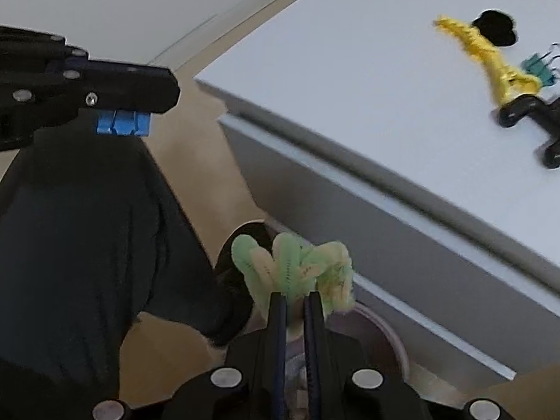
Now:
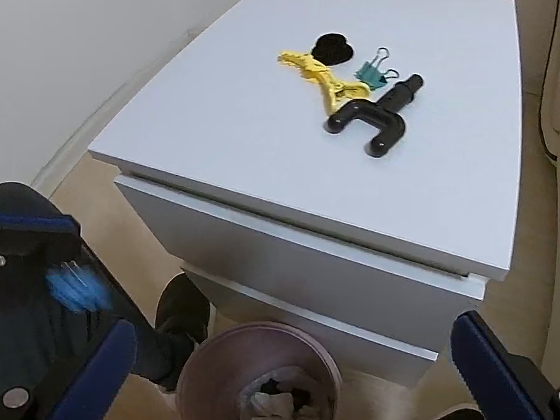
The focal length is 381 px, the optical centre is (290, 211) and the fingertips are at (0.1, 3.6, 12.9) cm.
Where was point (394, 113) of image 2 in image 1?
out of view
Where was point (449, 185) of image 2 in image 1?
out of view
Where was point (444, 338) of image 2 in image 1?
[536, 365]
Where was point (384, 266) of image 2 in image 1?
[523, 287]
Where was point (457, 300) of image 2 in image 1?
out of view
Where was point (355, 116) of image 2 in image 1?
[527, 114]
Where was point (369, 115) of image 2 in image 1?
[542, 117]
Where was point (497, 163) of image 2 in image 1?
out of view
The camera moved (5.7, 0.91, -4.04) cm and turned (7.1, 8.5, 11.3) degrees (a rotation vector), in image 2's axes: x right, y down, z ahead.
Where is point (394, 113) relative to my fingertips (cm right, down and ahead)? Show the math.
Match in image 1: out of view, so can't triangulate
Estimated depth ≈ 25.6 cm
Right of the camera ≈ 7.4 cm
Down from the camera ≈ -7.0 cm
From the fingertips = (right, down, depth) - fingertips = (7.4, -7.0, 25.6) - (0.1, 3.6, 12.9) = (7.3, -10.6, 12.7) cm
Between the fingers? no
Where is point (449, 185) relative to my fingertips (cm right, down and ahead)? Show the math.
Match in image 1: out of view, so can't triangulate
Estimated depth ≈ 22.4 cm
Right of the camera ≈ 10.0 cm
Down from the camera ≈ -1.6 cm
From the fingertips = (right, down, depth) - fingertips = (10.0, -1.6, 22.4) - (0.1, 3.6, 12.9) = (9.9, -5.2, 9.5) cm
Between the fingers? no
